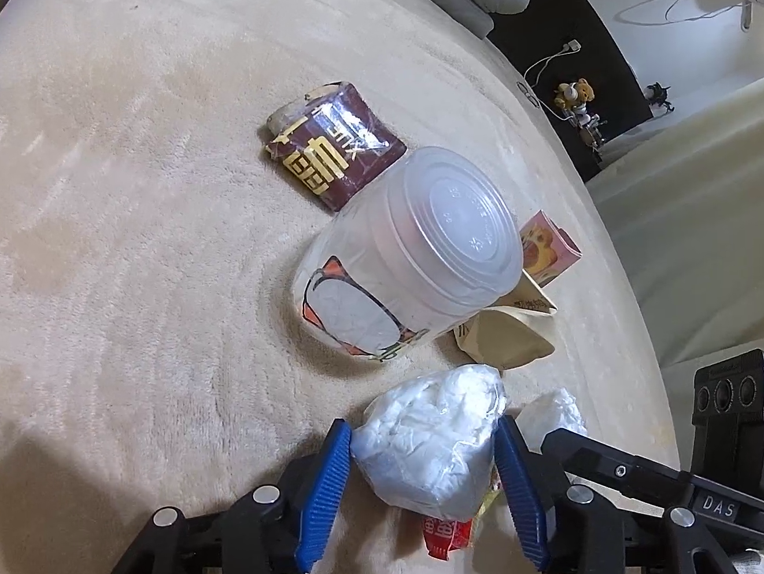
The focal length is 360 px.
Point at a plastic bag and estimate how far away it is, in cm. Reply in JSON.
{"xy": [422, 448], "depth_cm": 10.8}
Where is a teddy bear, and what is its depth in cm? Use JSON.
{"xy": [573, 98], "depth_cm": 153.4}
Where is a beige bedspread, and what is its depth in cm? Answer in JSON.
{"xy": [139, 367], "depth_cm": 8.7}
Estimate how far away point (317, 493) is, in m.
0.082
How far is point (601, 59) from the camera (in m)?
1.356
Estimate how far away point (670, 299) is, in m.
1.290
